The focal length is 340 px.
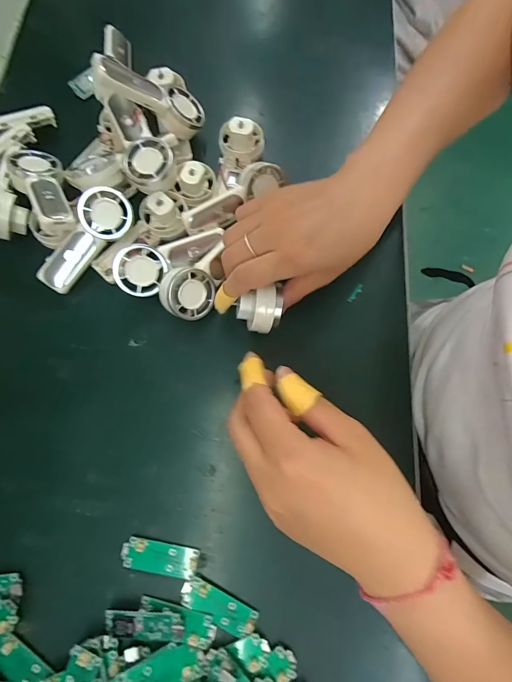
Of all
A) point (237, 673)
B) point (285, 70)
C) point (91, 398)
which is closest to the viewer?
point (237, 673)

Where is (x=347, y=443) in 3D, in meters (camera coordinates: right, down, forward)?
(0.047, 0.053, 0.178)

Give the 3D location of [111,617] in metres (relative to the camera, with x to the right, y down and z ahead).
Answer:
(-0.093, 0.177, 0.221)

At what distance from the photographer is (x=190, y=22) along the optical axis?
63.1 cm

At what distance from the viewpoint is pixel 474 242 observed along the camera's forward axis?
41.0cm

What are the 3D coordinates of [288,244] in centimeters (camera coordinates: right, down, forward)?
(2.2, -6.3, 22.5)

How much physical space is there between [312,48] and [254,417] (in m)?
0.732

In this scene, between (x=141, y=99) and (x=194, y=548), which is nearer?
(x=194, y=548)

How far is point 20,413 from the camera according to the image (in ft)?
0.857

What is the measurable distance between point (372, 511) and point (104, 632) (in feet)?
0.643

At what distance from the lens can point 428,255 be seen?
437mm

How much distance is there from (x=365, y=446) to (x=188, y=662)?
18.0 centimetres

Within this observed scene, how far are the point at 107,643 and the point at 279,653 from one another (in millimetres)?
109

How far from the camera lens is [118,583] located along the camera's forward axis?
0.232 m

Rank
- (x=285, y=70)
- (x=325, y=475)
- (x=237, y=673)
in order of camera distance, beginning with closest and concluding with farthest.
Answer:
(x=325, y=475), (x=237, y=673), (x=285, y=70)

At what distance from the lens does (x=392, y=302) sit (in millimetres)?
366

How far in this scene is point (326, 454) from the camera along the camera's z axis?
0.559 ft

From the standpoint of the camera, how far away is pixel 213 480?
0.251 m

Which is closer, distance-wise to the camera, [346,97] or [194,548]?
[194,548]

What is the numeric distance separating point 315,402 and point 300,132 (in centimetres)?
81.8

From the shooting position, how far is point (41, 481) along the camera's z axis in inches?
9.82

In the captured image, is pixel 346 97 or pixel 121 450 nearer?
pixel 121 450

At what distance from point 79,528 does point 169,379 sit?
0.121 metres
